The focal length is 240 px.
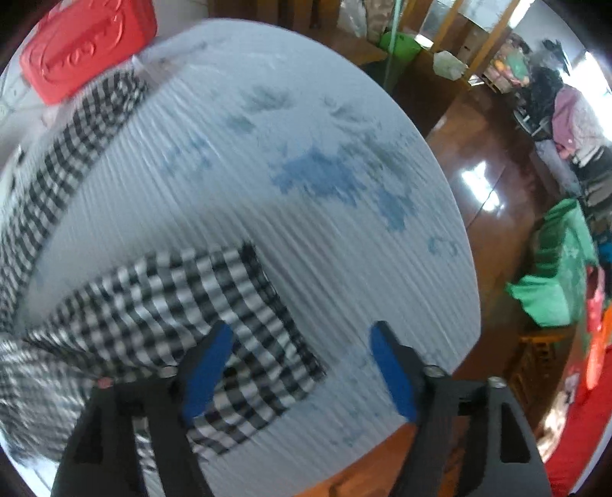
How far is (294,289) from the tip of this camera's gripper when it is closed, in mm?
57

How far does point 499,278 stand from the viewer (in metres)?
1.084

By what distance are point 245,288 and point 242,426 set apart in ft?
0.376

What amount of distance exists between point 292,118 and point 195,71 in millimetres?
191

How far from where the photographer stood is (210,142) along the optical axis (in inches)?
8.15

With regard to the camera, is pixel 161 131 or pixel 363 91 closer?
pixel 161 131

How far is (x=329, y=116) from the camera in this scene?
225 millimetres

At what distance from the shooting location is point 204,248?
0.605 feet

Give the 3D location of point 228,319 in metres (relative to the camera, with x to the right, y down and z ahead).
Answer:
(-0.055, 0.044, 0.169)

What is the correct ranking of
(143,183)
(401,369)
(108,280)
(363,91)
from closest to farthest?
1. (401,369)
2. (108,280)
3. (143,183)
4. (363,91)

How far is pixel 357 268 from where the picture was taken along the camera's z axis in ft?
0.627

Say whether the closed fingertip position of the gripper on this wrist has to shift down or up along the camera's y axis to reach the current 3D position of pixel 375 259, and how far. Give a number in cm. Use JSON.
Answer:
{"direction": "up", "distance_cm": 3.8}

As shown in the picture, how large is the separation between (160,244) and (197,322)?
7.8 cm

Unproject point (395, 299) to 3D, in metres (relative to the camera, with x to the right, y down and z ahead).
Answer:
(0.080, 0.032, 0.188)

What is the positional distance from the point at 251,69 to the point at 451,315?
38.1 cm

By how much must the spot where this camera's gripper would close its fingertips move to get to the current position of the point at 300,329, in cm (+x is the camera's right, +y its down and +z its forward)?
(-0.1, 1.6, 4.8)

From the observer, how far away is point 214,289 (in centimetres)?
17.3

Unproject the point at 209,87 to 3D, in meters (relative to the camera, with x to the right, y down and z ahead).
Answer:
(-0.118, -0.224, 0.227)

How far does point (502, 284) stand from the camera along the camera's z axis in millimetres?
1078

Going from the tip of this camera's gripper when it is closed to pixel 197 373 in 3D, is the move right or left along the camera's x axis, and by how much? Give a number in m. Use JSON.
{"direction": "left", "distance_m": 0.039}

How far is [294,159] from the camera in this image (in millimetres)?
209

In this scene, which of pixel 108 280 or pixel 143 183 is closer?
pixel 108 280

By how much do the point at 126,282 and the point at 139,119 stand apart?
0.701 ft

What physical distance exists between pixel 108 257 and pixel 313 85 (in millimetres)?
304

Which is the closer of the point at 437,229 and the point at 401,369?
the point at 401,369

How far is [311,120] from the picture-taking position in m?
0.222

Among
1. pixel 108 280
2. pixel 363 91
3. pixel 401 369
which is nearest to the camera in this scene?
pixel 401 369
